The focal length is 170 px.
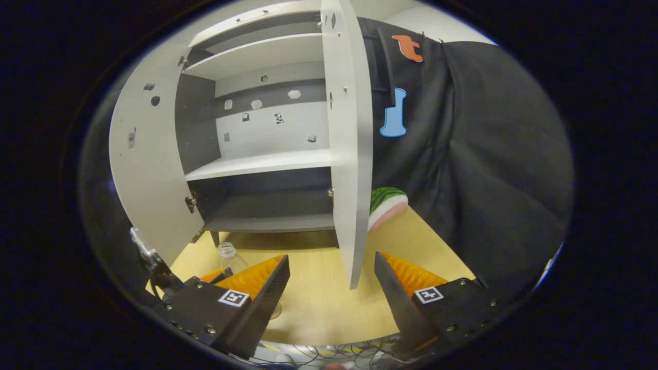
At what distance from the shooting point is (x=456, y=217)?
31.64 inches

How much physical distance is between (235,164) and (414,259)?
27.20 inches

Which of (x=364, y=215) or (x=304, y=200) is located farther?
(x=304, y=200)

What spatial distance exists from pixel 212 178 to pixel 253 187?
21.0 cm

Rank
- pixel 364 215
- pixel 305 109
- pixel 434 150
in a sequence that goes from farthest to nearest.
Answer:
pixel 434 150 > pixel 305 109 > pixel 364 215

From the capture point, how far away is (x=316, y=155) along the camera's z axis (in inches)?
18.43

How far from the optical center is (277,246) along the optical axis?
0.585 metres

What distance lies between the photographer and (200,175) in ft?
1.245

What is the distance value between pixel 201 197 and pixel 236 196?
0.719ft

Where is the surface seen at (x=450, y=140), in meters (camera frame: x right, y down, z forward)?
(0.686, -0.311, 0.698)

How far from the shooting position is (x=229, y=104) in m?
0.517

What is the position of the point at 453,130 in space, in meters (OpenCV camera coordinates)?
(0.693, -0.373, 0.662)

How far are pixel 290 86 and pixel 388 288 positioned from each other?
2.395 feet

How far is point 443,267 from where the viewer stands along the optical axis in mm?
389

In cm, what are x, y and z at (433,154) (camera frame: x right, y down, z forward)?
(56.9, -21.5, 74.8)

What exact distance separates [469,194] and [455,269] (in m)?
0.555

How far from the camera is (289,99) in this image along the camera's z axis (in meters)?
0.550

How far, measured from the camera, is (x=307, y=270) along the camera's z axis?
18.55 inches

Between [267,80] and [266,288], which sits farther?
[267,80]

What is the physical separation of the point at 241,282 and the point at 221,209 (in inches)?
24.80

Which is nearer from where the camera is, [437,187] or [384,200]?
[384,200]

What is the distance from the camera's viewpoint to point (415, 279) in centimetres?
8.7

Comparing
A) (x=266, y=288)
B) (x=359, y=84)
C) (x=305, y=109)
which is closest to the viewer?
(x=266, y=288)
